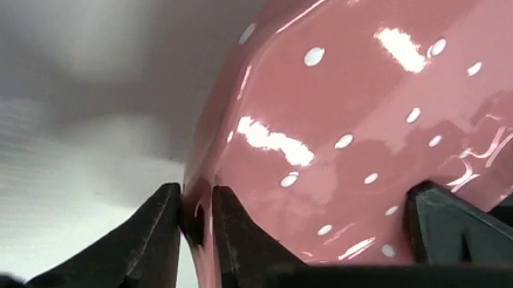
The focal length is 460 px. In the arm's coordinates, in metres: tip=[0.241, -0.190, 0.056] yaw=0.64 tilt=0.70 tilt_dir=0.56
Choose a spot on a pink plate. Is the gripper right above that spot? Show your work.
Pink plate: pixel (423, 50)
Going straight down, the gripper lands at: (129, 118)
Offset right in the image ≈ 0.079 m
Offset up in the image ≈ 0.029 m
Image right, in the arm's axes = (cos(yaw), sin(yaw)) = (cos(0.64), sin(0.64)) = (0.802, 0.597)
Image up, in the arm's axes = (-sin(yaw), cos(yaw)) = (-0.597, 0.802)
Move = offset right × image right + offset up × image up = 0.079 × (0.802, 0.597) + 0.029 × (-0.597, 0.802) = (0.046, 0.070) m
New position = tip + move = (0.241, -0.190) + (0.046, 0.070) = (0.287, -0.120) m
Distance to move = √(0.046² + 0.070²) = 0.084 m
Lined up (within 0.02 m)? 0.084 ≥ 0.02, so no
